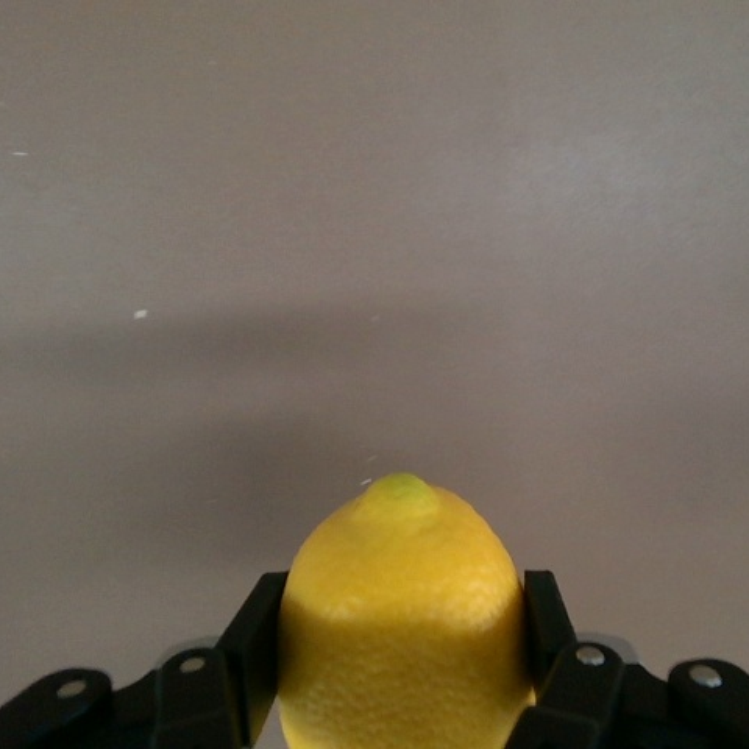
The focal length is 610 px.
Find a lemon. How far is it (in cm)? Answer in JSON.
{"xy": [403, 640], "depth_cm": 12.7}
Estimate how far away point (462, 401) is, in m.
0.34
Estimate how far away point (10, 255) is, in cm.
32.0
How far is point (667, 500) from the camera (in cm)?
35.8
